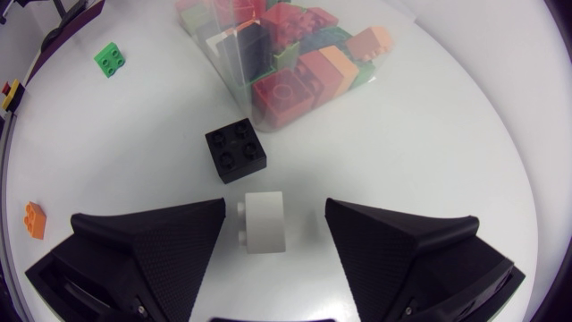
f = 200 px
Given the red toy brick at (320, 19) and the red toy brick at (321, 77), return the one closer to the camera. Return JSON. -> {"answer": "red toy brick at (320, 19)"}
